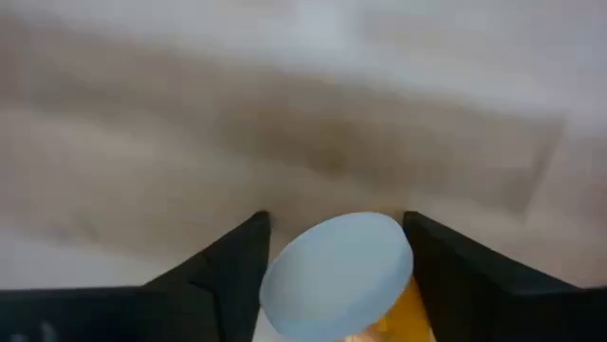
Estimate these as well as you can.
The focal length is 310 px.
Operator: How far are the tips of the gripper jaws from the white cap (cm)?
Robot: 2 centimeters
